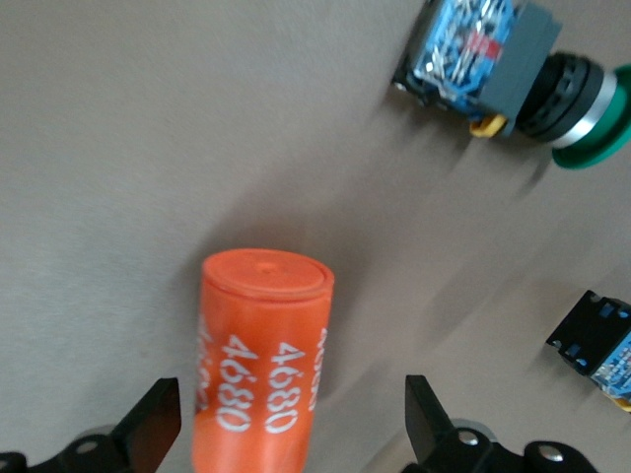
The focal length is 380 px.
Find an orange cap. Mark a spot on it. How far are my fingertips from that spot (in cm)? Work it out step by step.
Where the fingertips would meet: pixel (294, 385), depth ≈ 16.4 cm
Orange cap: pixel (266, 298), depth ≈ 11.3 cm
Ahead = object depth − fingertip depth = 11.3 − 16.4 = -5.1 cm
Right of the fingertips ≈ -0.5 cm
Down from the fingertips ≈ -4.5 cm
Total distance = √(ahead² + right² + down²) = √((-5.1)² + (-0.5)² + (-4.5)²) = 6.8 cm
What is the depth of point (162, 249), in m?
0.150
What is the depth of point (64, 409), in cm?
16.3
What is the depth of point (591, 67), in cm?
12.4
